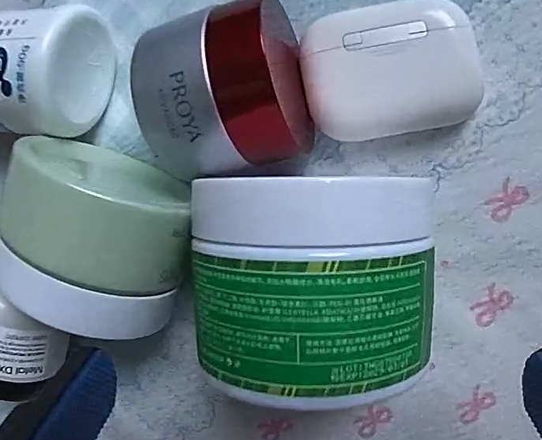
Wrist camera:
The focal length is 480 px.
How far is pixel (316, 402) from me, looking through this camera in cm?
The distance between the camera and pixel (316, 402) comes out to 11.2 cm.

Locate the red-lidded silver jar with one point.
(217, 85)

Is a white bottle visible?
yes

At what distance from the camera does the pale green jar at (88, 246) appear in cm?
The depth of the pale green jar at (88, 246) is 12.9 cm.

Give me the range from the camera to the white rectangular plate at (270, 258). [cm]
I can't see the white rectangular plate here.

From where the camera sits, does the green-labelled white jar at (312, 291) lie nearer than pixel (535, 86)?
yes

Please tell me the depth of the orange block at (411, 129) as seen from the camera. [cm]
This image doesn't seem to have an orange block in it.

